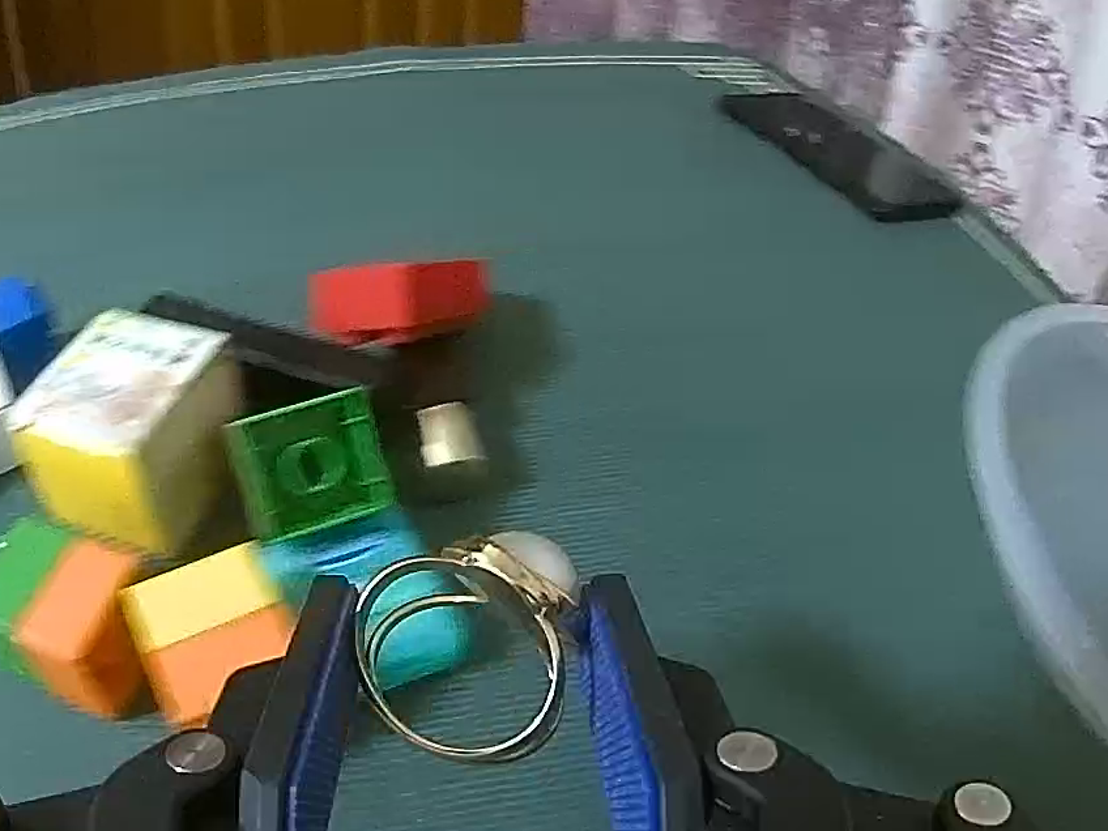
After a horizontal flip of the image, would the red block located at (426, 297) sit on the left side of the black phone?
no

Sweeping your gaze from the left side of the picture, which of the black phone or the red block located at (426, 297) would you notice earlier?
the red block

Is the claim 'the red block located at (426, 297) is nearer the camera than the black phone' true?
yes

